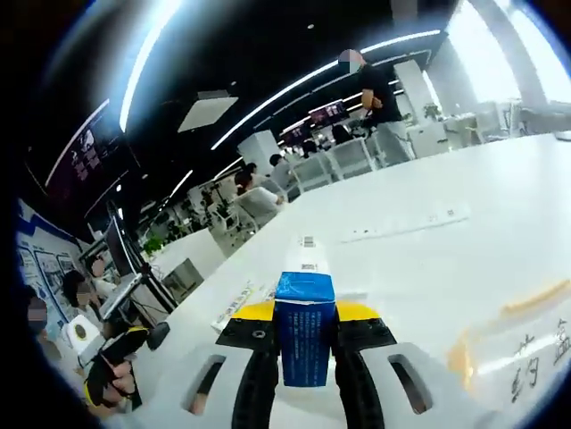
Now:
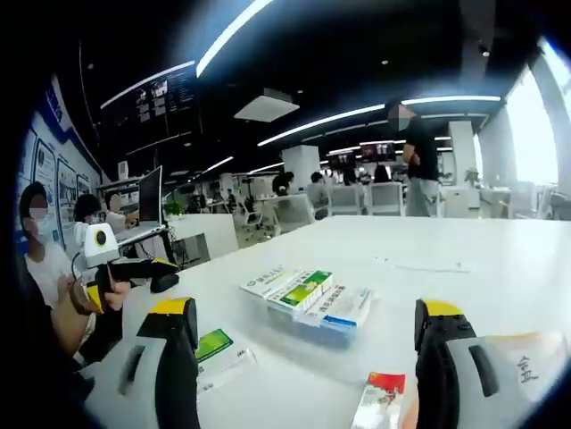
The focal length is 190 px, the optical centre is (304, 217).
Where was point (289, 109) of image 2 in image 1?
[229, 104]
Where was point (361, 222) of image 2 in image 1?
[331, 193]
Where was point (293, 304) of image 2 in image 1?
hidden
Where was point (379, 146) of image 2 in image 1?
[329, 108]
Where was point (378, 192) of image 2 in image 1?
[343, 153]
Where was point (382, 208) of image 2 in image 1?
[351, 168]
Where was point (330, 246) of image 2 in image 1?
[304, 232]
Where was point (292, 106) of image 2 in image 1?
[231, 100]
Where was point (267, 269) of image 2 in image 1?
[245, 283]
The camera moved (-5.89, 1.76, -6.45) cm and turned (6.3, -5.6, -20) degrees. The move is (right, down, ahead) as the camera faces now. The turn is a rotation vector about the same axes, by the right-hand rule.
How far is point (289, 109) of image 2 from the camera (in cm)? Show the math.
Same point in image 1: (229, 104)
Lens distortion: too large to triangulate
Depth ≈ 315.4 cm
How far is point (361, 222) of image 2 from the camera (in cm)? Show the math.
Same point in image 1: (331, 193)
Lens distortion: small
Corrected for the turn = (331, 193) rotated by (-6.3, 5.6, 20) degrees = (353, 227)
Shift in x = 353 - 361 = -8 px, too small to triangulate
Depth ≈ 92.0 cm
